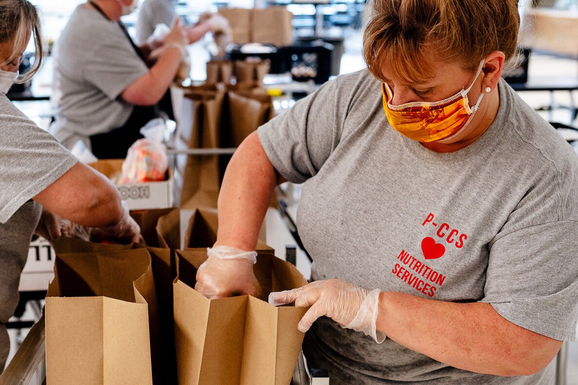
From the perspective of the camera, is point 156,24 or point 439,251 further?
point 156,24

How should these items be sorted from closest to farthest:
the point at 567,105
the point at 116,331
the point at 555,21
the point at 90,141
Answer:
the point at 116,331
the point at 90,141
the point at 567,105
the point at 555,21

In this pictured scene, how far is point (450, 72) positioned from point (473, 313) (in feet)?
1.27

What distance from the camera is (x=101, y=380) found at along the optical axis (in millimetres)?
1098

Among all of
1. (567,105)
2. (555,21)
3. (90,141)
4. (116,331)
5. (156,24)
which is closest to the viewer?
(116,331)

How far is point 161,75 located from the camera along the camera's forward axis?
287 centimetres

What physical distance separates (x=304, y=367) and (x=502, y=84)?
0.63 metres

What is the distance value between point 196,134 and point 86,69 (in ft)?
2.18

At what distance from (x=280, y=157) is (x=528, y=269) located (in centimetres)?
55

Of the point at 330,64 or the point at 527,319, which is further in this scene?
the point at 330,64

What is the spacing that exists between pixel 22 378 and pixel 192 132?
146 cm

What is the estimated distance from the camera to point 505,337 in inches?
43.4

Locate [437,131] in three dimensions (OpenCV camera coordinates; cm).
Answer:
(25, -11, 119)

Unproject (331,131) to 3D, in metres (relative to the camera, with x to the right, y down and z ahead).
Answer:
(0.08, -0.12, 1.39)

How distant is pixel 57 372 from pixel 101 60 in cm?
193

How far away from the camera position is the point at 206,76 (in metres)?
3.65

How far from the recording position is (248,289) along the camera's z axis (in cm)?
127

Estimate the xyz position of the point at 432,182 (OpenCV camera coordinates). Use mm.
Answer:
(252, -19, 1234)

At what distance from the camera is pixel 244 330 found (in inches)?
42.6

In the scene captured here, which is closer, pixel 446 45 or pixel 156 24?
pixel 446 45

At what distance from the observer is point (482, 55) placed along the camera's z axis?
1125mm

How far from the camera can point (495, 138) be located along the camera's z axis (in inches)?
47.7

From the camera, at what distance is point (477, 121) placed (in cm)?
122
